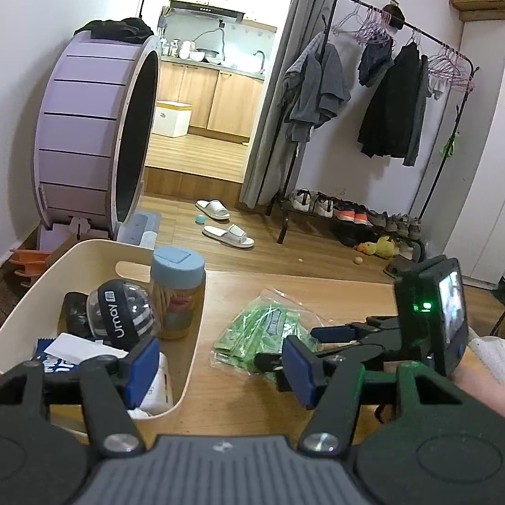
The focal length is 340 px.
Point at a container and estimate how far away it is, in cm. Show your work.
Location: (178, 267)
Edge pixels: (178, 246), (178, 338)
Apparent size = 338 − 246 = 92 px
Actual size ≈ 8.7 cm
Depth = focal length × actual size / apparent size = 340 × 8.7 / 92 = 32.2 cm
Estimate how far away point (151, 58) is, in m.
1.187
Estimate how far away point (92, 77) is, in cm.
86.5
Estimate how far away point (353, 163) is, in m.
1.979
